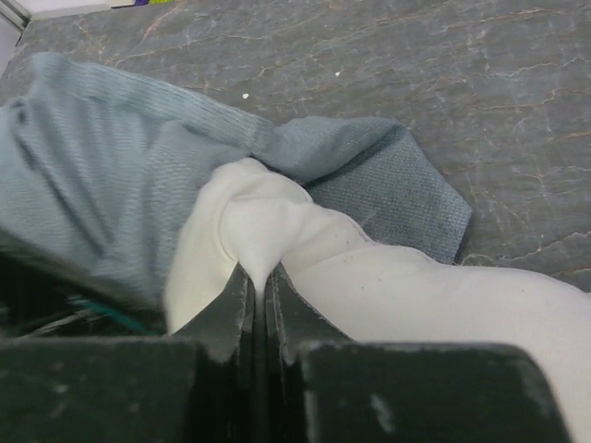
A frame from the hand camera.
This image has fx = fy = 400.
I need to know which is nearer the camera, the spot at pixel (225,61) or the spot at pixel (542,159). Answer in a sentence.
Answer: The spot at pixel (225,61) and the spot at pixel (542,159) differ in depth, and the closer of them is the spot at pixel (542,159).
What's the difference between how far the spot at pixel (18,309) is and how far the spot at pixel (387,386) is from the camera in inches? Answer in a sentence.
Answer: Compared with the spot at pixel (387,386), the spot at pixel (18,309) is farther from the lens by 3.3 inches.
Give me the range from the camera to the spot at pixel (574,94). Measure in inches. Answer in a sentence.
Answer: Along the camera's viewing axis, the spot at pixel (574,94) is 12.5 inches out.
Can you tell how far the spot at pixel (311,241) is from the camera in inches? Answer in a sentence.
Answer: The distance from the camera to the spot at pixel (311,241) is 6.5 inches.
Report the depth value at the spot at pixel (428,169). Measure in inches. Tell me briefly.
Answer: The depth of the spot at pixel (428,169) is 12.6 inches.
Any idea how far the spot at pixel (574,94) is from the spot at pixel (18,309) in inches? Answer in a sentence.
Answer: The actual distance between the spot at pixel (574,94) and the spot at pixel (18,309) is close to 14.9 inches.
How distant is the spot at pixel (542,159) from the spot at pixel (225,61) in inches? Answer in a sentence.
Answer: As the crow flies, the spot at pixel (225,61) to the spot at pixel (542,159) is 12.8 inches.
